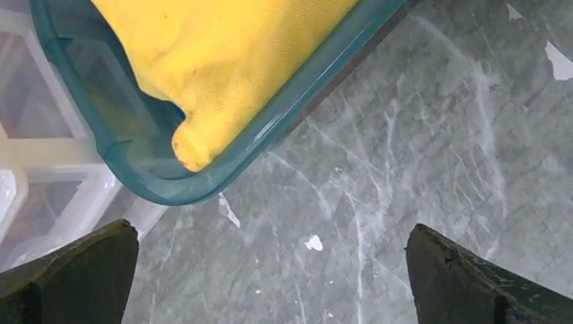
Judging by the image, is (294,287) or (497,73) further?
(294,287)

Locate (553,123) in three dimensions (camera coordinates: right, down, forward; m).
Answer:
(0.135, -0.019, 0.239)

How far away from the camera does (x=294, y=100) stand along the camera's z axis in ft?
0.749

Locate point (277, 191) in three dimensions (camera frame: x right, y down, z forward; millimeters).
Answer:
(-6, 21, 336)

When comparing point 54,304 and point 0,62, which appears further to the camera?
point 0,62

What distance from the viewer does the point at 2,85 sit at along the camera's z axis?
0.307m

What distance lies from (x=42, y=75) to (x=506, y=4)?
30.0 cm

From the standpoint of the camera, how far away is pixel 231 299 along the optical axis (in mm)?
363

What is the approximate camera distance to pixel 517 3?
9.70 inches

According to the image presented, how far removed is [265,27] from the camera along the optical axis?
0.239 meters

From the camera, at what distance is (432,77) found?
27.2 centimetres

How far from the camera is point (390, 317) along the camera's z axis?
0.957ft

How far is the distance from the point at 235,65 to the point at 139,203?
0.601ft

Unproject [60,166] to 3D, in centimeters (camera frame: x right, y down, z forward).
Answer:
(-14.0, 0.3, 29.4)

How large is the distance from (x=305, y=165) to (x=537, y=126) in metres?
0.142

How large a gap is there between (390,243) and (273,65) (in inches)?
5.27

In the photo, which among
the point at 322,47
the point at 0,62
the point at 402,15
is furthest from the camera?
the point at 0,62

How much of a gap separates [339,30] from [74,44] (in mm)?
224

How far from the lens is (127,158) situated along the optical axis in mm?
302

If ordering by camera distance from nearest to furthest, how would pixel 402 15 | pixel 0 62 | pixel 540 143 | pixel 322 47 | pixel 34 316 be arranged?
pixel 34 316 < pixel 322 47 < pixel 540 143 < pixel 402 15 < pixel 0 62

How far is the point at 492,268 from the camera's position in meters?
0.103

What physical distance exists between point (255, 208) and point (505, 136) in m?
0.175

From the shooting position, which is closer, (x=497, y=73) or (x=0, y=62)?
(x=497, y=73)
